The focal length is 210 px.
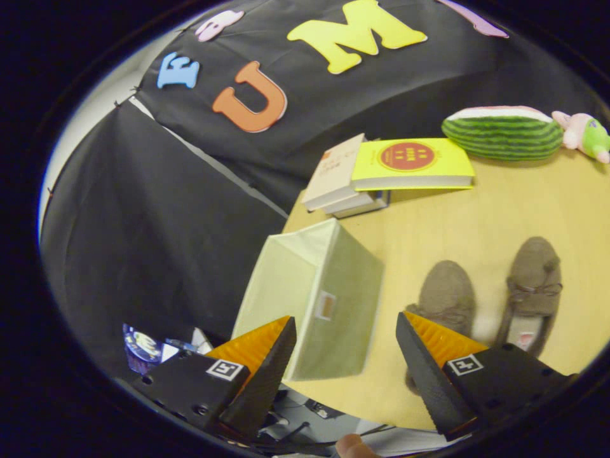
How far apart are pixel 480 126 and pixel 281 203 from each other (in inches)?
38.71

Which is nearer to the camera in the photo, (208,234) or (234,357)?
(234,357)

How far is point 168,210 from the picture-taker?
84.7 cm

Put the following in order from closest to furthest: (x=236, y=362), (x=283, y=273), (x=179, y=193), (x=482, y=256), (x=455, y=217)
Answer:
(x=236, y=362) < (x=482, y=256) < (x=455, y=217) < (x=283, y=273) < (x=179, y=193)

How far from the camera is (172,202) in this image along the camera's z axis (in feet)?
2.82

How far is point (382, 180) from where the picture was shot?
1.301ft

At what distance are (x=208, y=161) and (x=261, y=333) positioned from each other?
3.594 feet

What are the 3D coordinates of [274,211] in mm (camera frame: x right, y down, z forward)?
(-160, -105, 1083)

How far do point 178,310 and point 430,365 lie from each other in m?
1.09

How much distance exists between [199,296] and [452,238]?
103.9 centimetres

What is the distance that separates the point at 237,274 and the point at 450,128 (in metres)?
1.07

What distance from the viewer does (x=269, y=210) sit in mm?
1071

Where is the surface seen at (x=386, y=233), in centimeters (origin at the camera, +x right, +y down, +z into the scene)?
(17.7, 1.1, 43.4)

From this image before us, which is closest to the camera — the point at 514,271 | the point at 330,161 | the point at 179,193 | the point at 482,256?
the point at 514,271

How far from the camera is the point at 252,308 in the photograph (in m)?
0.38

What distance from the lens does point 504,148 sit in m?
0.24

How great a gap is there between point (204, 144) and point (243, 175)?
0.30 m

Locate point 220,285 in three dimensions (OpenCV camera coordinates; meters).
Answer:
(-0.428, 0.312, 0.943)

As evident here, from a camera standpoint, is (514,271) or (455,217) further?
(455,217)

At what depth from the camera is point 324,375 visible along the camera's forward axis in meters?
0.21

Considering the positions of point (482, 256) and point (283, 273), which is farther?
point (283, 273)

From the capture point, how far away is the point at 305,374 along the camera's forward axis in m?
0.19

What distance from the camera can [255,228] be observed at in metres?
1.05
